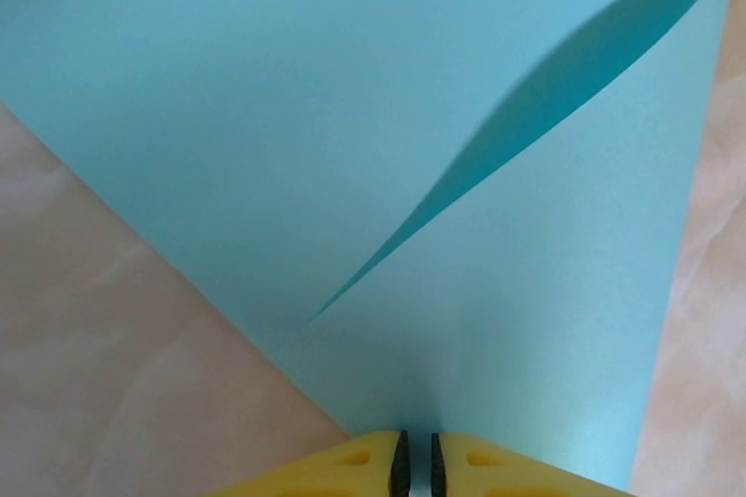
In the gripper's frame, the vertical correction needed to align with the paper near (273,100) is 6.0 cm up.
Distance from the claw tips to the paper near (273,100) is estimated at 6.4 cm.
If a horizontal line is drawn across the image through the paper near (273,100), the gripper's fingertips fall below it.
